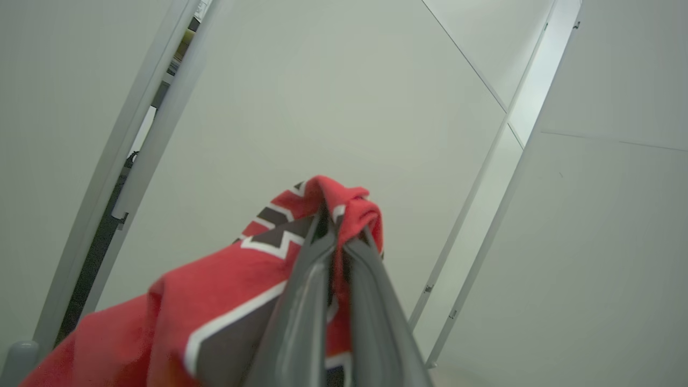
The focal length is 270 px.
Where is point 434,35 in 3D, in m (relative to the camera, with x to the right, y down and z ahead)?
(0.258, -0.438, 0.722)

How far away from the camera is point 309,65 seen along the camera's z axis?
0.56m

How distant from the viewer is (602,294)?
707 millimetres

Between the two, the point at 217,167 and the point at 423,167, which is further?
the point at 423,167

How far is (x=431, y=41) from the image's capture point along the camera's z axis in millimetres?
720

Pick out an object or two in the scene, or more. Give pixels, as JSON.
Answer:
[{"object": "red jersey", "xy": [215, 300]}]

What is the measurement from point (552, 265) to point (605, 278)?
0.13 m

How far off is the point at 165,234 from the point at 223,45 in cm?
36.6

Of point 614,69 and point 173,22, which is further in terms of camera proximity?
point 614,69

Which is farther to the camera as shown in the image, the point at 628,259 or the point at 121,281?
the point at 628,259

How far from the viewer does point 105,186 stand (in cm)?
42.6

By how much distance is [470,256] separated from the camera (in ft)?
3.44

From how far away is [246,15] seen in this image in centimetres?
46.5

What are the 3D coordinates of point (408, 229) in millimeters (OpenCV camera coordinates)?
(232, 132, 924)

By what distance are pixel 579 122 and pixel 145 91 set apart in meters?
1.22

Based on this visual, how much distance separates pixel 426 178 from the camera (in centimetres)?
89.9

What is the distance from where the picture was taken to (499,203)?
100.6 cm

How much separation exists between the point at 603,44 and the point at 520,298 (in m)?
0.94
